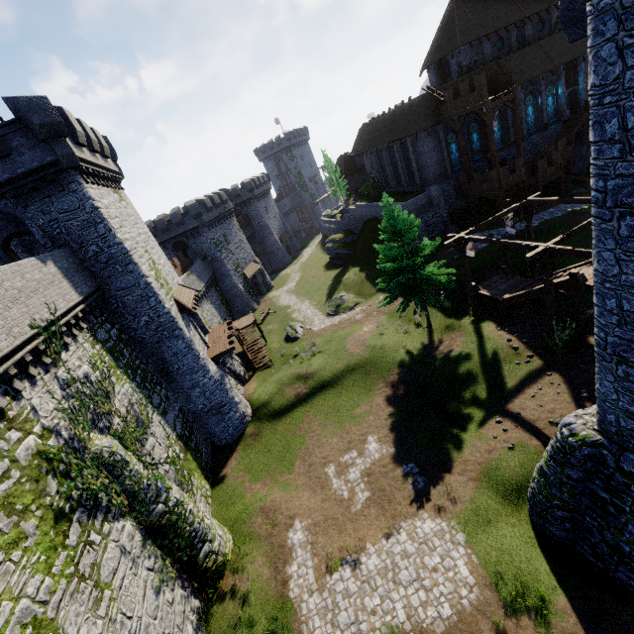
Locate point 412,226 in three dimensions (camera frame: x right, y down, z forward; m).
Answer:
(6.71, -6.36, 22.23)

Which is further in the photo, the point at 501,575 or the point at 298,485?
the point at 298,485

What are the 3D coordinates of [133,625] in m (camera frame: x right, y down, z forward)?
(-5.93, 9.96, 10.23)

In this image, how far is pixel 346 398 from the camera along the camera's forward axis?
23.7 metres

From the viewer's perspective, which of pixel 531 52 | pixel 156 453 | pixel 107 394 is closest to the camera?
pixel 107 394

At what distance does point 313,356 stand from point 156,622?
66.2ft

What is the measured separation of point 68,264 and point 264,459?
16.5 meters

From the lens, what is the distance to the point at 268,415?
2452cm

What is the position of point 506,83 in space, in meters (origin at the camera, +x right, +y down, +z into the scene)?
(17.05, -20.96, 28.48)

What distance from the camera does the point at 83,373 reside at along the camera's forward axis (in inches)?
563

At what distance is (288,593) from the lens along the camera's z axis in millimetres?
13391

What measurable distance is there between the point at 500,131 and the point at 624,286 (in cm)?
3968

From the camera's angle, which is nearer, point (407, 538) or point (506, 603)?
point (506, 603)

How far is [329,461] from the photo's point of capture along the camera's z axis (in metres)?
19.1

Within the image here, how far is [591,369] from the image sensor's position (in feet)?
55.7

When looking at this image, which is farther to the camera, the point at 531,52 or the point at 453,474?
the point at 531,52

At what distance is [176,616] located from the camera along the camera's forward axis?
40.0 ft

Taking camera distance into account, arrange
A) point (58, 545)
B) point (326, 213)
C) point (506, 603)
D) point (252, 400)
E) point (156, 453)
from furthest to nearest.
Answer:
point (326, 213) → point (252, 400) → point (156, 453) → point (506, 603) → point (58, 545)

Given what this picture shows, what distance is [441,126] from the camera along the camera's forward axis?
3394 cm

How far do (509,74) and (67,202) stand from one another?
35.8m

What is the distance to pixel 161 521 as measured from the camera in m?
13.4

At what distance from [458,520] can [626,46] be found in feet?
50.4

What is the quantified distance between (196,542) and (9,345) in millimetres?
11190
